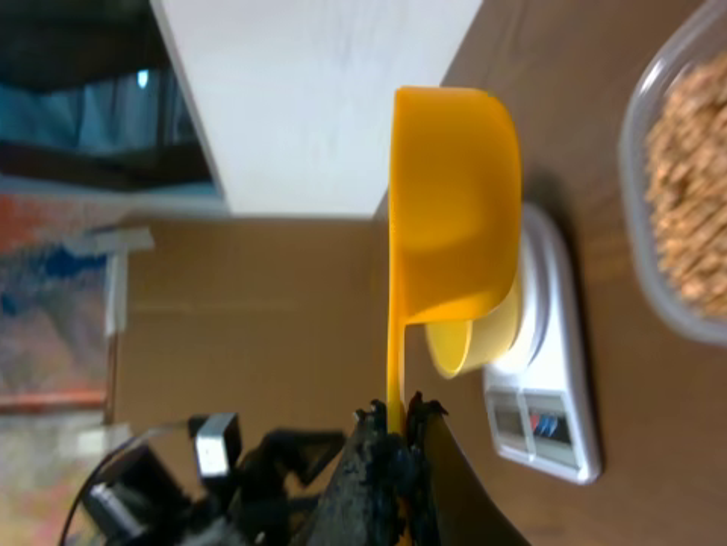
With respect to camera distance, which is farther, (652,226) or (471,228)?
(652,226)

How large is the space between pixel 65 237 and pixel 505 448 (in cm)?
109.3

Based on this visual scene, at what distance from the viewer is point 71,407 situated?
1.080m

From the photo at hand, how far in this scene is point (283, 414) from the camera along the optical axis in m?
1.130

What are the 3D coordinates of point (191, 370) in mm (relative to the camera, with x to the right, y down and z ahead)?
(-386, 220, 1124)

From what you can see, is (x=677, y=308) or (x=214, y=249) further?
(x=214, y=249)

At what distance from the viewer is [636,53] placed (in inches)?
11.74

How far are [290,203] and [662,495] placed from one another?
0.997m

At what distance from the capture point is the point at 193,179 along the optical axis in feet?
3.997

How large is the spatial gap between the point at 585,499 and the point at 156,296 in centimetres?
102.3

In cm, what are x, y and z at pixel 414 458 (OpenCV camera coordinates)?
(0.8, 2.9, 7.6)

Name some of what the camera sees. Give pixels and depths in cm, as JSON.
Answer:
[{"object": "yellow scoop", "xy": [452, 199], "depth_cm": 10.2}]

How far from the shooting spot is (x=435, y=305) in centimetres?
10.4

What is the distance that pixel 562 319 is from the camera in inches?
13.77

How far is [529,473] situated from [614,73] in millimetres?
342

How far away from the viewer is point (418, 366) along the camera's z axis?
82.3cm

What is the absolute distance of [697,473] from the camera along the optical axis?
256 millimetres

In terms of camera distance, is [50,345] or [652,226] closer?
[652,226]
